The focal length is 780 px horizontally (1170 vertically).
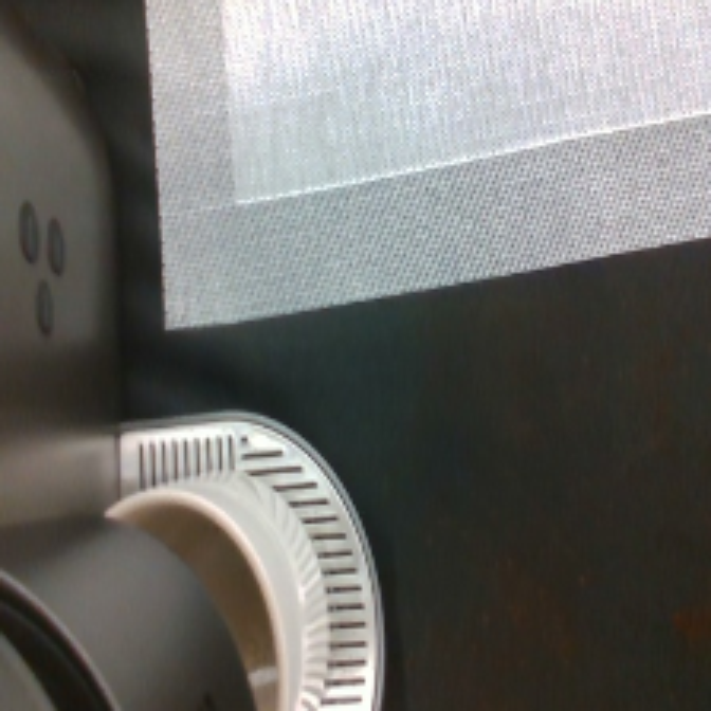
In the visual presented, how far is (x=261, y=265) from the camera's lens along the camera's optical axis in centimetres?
41.2

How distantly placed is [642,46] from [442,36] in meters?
0.101

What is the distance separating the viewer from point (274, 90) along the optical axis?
0.418 meters

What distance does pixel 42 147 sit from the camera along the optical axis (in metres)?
0.333

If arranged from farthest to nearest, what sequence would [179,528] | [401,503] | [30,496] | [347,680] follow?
[401,503] > [347,680] > [179,528] > [30,496]

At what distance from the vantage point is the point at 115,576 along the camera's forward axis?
16.8 cm

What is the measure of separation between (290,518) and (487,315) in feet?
0.401

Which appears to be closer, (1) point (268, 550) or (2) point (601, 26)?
(1) point (268, 550)

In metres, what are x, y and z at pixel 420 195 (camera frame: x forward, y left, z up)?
(0.407, -0.028, 0.056)

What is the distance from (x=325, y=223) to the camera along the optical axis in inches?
16.18

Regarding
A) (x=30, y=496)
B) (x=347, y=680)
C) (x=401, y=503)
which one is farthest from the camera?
(x=401, y=503)

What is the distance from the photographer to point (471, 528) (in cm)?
39.4

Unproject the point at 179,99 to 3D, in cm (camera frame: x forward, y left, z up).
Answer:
(42.1, 10.1, 9.2)

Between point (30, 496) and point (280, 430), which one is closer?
point (30, 496)

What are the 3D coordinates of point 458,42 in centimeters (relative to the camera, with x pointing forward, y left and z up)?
(41.0, -4.8, 11.0)

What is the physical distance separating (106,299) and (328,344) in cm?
11.2

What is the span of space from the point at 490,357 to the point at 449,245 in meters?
0.044

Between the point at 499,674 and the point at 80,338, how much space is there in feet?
0.747

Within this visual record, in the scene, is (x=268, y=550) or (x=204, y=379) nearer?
(x=268, y=550)

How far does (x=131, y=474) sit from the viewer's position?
0.388 m

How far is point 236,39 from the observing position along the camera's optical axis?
421 mm

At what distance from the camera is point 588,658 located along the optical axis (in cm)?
38.6

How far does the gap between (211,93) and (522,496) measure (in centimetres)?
21.7
